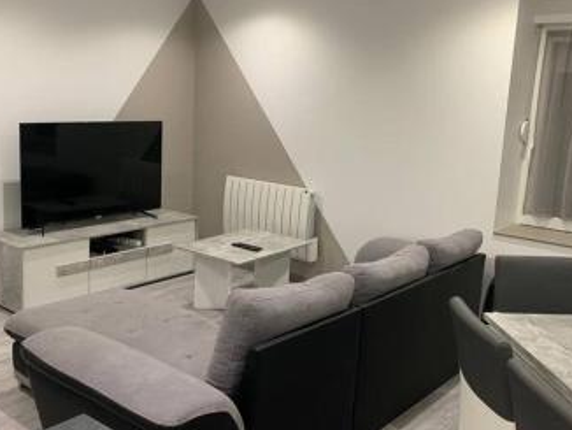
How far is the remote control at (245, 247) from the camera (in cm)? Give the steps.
Opposite edges: (231, 243), (262, 250)
Physical span parallel to the image plane ≈ 23.0 cm
Span in pixels = √((262 − 231)² + (250 − 243)²) = 32 px
Focal length ≈ 630 px
Distance from the camera = focal length × physical span ÷ span in pixels = 630 × 23.0 ÷ 32 = 452.8 cm
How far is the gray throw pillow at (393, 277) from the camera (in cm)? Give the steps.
Opposite edges: (354, 284), (429, 258)
Physical span parallel to the image plane ≈ 36.4 cm
Span in pixels = √((429 − 354)² + (284 − 258)²) = 79 px
Distance from the camera = focal length × physical span ÷ span in pixels = 630 × 36.4 ÷ 79 = 290.3 cm
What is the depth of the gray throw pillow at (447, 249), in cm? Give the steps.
Opposite edges: (428, 255), (482, 240)
Physical span parallel to the image plane ≈ 30.1 cm
Span in pixels = √((482 − 428)² + (255 − 240)²) = 56 px
Distance from the camera = focal length × physical span ÷ span in pixels = 630 × 30.1 ÷ 56 = 338.6 cm
